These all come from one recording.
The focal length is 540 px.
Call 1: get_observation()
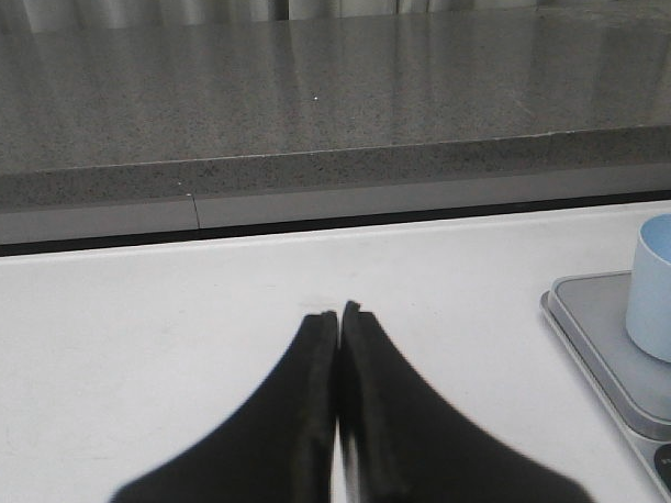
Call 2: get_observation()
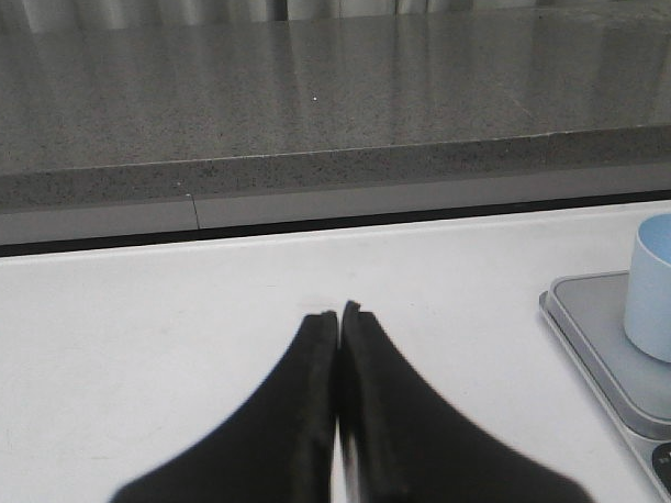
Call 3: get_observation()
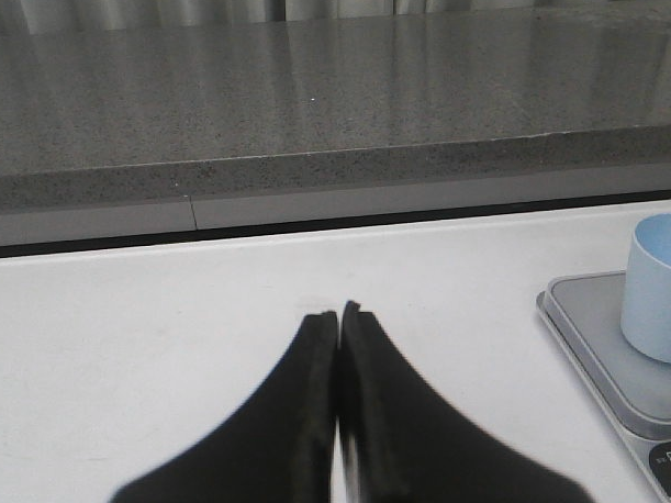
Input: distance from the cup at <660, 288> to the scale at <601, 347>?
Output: 6.9 cm
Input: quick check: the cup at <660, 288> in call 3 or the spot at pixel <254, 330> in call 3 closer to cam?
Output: the cup at <660, 288> in call 3
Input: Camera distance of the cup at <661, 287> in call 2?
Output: 33.6 cm
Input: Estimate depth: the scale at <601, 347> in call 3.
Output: 38.5 cm
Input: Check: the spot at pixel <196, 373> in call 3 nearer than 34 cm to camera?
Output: no
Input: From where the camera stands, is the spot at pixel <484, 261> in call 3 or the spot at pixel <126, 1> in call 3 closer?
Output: the spot at pixel <484, 261> in call 3
